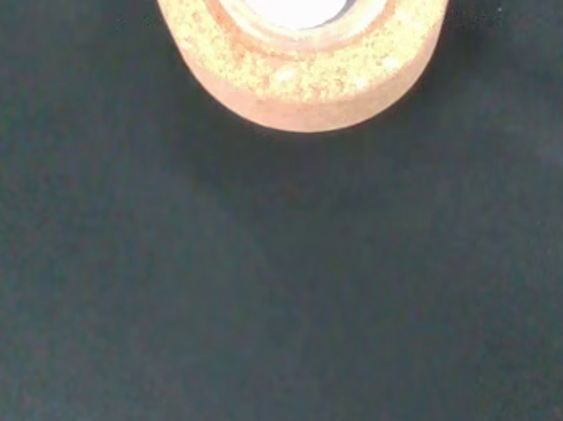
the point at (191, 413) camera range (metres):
0.269
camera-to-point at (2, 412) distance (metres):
0.271
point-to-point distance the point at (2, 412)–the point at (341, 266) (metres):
0.098
